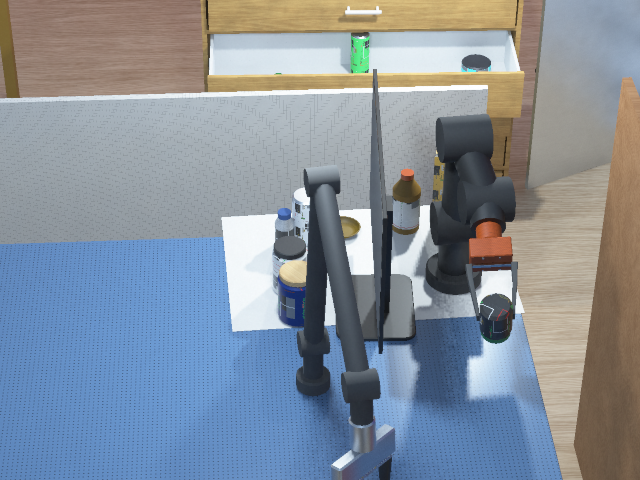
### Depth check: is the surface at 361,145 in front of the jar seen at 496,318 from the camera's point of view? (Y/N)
N

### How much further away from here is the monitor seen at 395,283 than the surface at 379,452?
approx. 0.72 m

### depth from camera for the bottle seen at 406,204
approx. 3.73 m

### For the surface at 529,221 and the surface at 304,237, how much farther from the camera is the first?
approx. 1.31 m

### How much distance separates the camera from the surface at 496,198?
approx. 3.38 m

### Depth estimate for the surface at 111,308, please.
approx. 3.57 m

